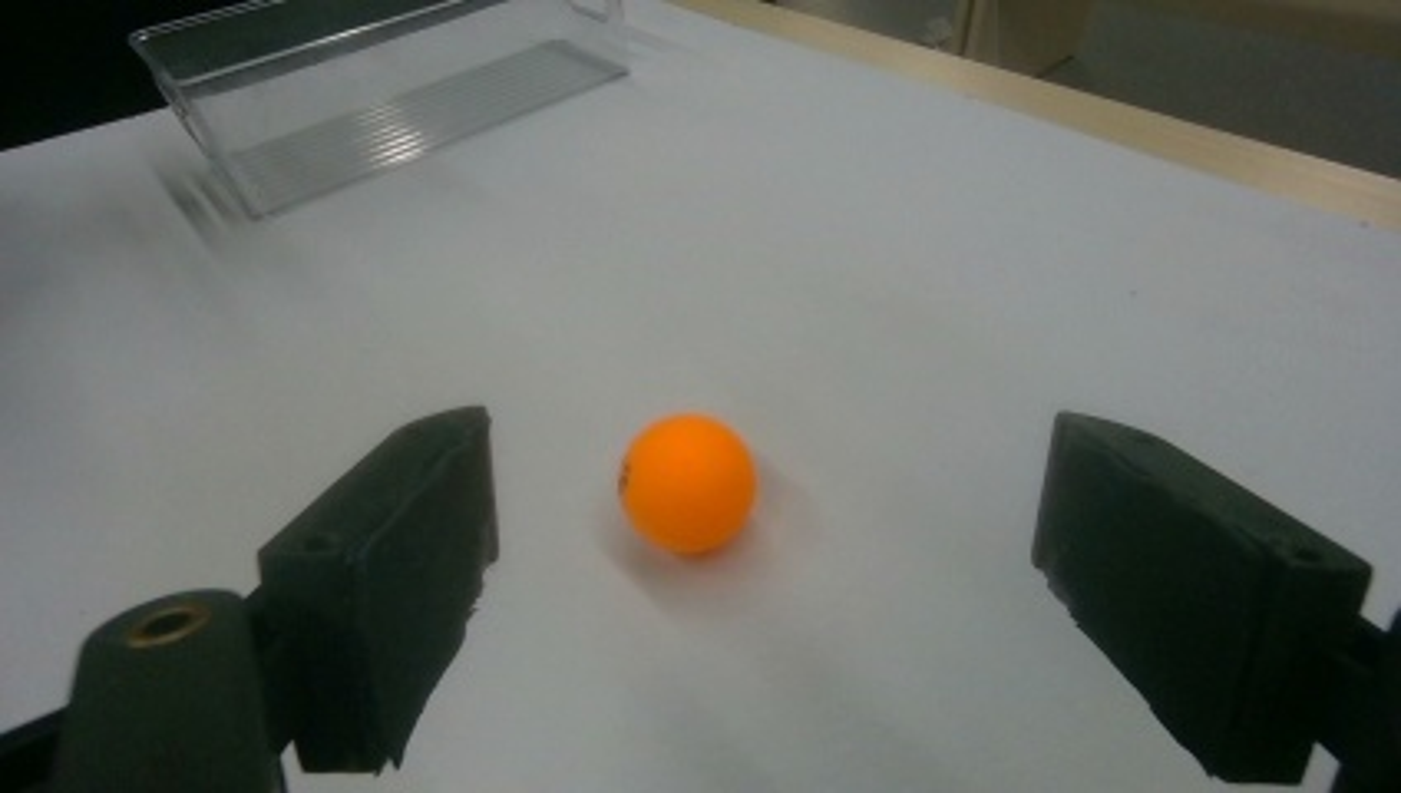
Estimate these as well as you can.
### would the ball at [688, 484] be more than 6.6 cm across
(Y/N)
N.

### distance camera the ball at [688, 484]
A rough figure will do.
20 cm.

